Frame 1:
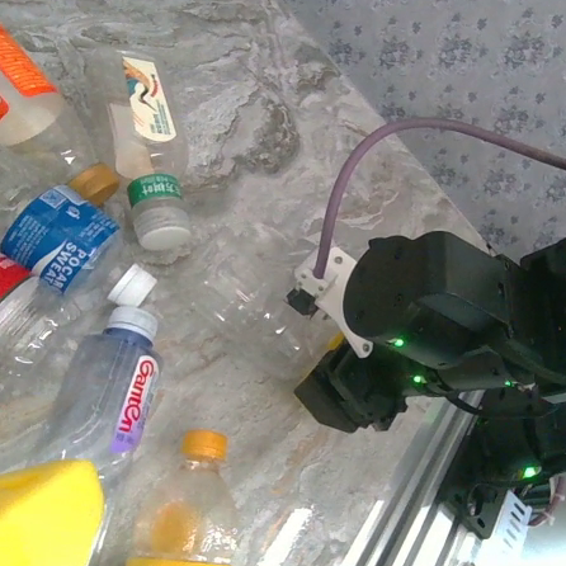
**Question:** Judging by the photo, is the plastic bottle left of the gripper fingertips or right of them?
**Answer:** Left.

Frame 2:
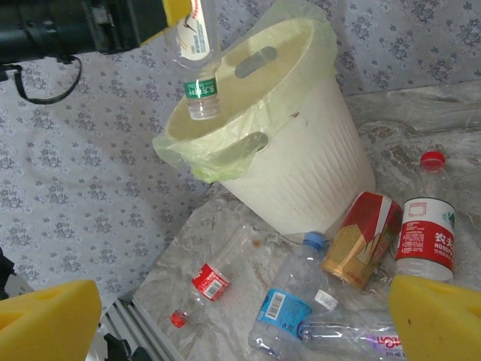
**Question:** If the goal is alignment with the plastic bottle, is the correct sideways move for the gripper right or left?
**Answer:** Right.

